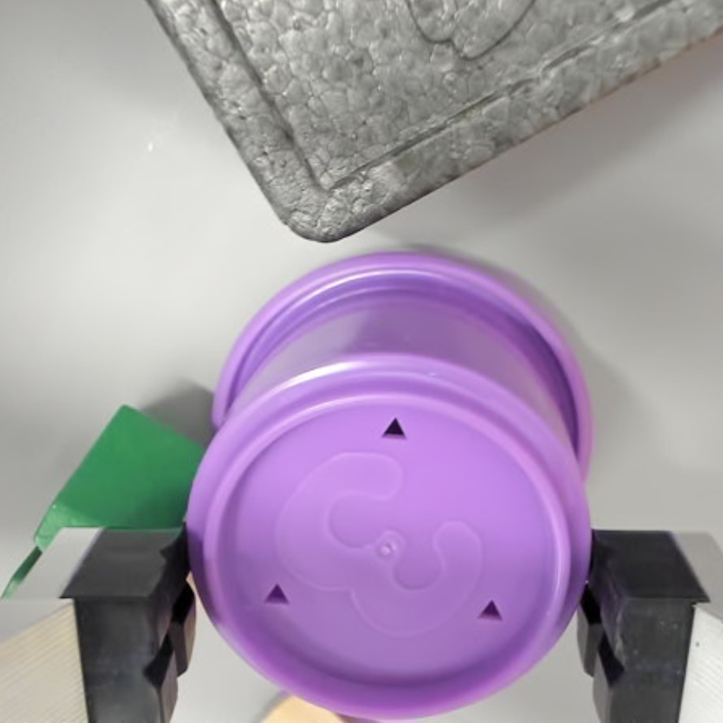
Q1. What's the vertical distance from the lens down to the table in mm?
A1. 125

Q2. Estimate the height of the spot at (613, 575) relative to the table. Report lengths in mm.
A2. 39

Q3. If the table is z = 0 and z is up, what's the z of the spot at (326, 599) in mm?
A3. 31

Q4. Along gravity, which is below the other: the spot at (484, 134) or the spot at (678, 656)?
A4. spot at (484, 134)

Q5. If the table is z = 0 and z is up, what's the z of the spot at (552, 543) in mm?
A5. 35

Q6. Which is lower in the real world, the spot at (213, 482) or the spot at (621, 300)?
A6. spot at (621, 300)

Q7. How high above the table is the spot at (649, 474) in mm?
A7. 0

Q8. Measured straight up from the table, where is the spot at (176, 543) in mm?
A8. 30

